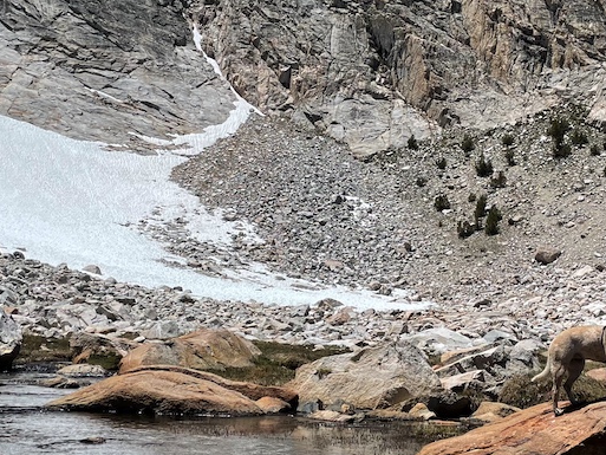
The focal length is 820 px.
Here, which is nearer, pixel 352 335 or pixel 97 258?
pixel 352 335

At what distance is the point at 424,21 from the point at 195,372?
179ft

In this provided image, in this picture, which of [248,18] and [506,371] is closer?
[506,371]

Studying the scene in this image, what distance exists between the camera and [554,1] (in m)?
65.7

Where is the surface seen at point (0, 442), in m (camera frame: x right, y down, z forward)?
(-5.23, 3.73, 14.50)

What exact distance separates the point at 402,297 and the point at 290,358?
61.6ft

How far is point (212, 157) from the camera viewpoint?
61460mm

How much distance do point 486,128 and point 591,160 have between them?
11274 mm

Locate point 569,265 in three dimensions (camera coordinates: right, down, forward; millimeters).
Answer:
(13777, 1945, 41529)

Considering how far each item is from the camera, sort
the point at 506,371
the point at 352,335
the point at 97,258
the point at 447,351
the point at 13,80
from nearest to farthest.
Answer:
the point at 506,371, the point at 447,351, the point at 352,335, the point at 97,258, the point at 13,80

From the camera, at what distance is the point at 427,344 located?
26.7m

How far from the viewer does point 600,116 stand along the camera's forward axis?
186 feet

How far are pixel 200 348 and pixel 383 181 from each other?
35080mm

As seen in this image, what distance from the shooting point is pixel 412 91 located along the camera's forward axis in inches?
2620

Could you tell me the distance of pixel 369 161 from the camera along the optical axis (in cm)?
6132

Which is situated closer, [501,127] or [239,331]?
[239,331]

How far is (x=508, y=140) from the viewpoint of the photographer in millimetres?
57191

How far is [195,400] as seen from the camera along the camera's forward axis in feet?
62.0

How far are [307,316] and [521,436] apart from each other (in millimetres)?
25798

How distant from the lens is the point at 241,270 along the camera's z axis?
152ft

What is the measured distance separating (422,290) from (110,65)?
37.0 meters

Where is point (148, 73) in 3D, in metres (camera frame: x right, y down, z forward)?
(-13.03, -13.01, 70.07)

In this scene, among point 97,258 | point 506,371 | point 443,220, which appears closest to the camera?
point 506,371
